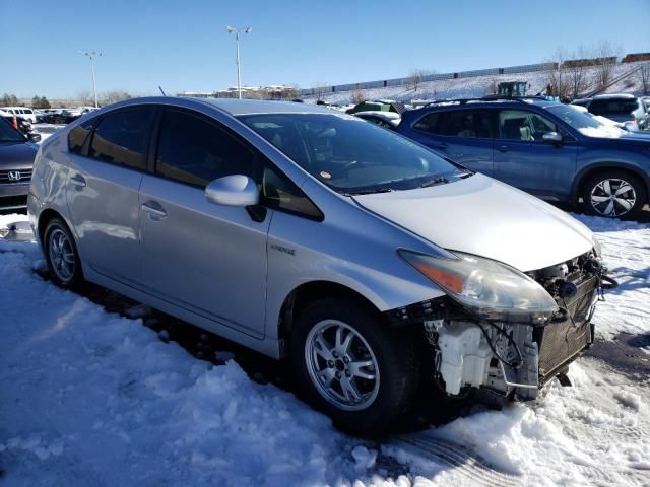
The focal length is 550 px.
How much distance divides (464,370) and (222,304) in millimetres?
1460

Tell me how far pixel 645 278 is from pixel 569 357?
2904mm

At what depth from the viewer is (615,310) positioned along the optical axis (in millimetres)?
4531

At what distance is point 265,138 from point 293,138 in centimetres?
21

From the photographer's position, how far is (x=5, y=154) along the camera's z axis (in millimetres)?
7453

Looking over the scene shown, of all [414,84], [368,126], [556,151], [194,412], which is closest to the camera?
[194,412]

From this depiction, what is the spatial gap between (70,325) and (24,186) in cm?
433

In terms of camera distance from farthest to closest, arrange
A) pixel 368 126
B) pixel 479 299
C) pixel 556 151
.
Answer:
pixel 556 151 > pixel 368 126 > pixel 479 299

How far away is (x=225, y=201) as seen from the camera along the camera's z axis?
2.88 m

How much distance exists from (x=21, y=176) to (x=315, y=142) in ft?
18.5

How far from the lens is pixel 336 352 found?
284cm

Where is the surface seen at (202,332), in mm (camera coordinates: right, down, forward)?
(-893, 648, 4016)

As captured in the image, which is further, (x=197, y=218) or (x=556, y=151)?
(x=556, y=151)

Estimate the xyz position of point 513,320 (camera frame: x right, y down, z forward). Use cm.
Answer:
(83, 34, 243)

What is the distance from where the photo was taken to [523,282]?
8.25 ft

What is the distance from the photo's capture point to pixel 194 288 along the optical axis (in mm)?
3391

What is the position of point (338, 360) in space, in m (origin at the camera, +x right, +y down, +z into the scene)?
(0.07, 0.61, 2.84)

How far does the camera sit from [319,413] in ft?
9.64

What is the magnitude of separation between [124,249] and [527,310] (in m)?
2.71

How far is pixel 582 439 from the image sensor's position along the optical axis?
2.81 meters

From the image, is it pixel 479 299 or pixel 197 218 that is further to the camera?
pixel 197 218

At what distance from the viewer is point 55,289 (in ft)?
15.2

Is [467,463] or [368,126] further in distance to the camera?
[368,126]
